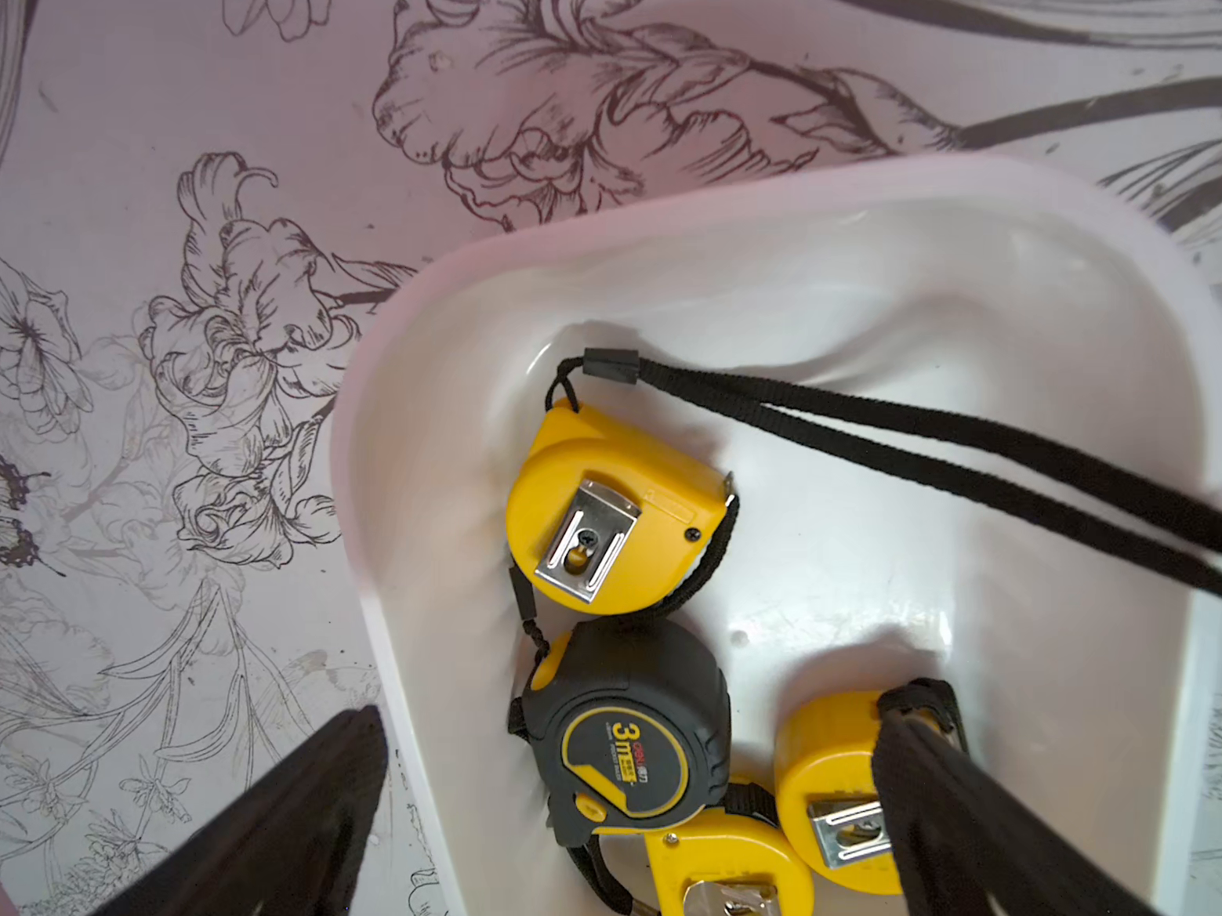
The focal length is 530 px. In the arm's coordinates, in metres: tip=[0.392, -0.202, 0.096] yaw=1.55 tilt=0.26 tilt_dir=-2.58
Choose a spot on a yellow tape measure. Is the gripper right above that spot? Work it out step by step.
Yellow tape measure: at (614, 515)
Where the gripper would land: (669, 584)
Error right in the image: about -0.015 m
Error up in the image: about 0.020 m
Image right, in the arm's axes = (cos(yaw), sin(yaw)) = (cos(1.55), sin(1.55)) = (0.021, 1.000)
Image up, in the arm's axes = (-sin(yaw), cos(yaw)) = (-1.000, 0.021)
Move = error right * image right + error up * image up = -0.015 * (0.021, 1.000) + 0.020 * (-1.000, 0.021) = (-0.020, -0.015) m
Target = tip + move = (0.392, -0.202) + (-0.020, -0.015) = (0.372, -0.217) m
Length of the move = sqrt((-0.020)^2 + (-0.015)^2) = 0.025 m
Lined up (within 0.02 m)? 0.025 >= 0.02, so no
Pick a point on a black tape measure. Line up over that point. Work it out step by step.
Black tape measure: at (629, 741)
Where the gripper would land: (669, 584)
Error right in the image: about -0.011 m
Error up in the image: about -0.044 m
Image right, in the arm's axes = (cos(yaw), sin(yaw)) = (cos(1.55), sin(1.55)) = (0.021, 1.000)
Image up, in the arm's axes = (-sin(yaw), cos(yaw)) = (-1.000, 0.021)
Move = error right * image right + error up * image up = -0.011 * (0.021, 1.000) + (-0.044) * (-1.000, 0.021) = (0.044, -0.012) m
Target = tip + move = (0.392, -0.202) + (0.044, -0.012) = (0.436, -0.214) m
Length of the move = sqrt(0.044^2 + (-0.012)^2) = 0.046 m
Lined up already (within 0.02 m)? 0.046 >= 0.02, so no
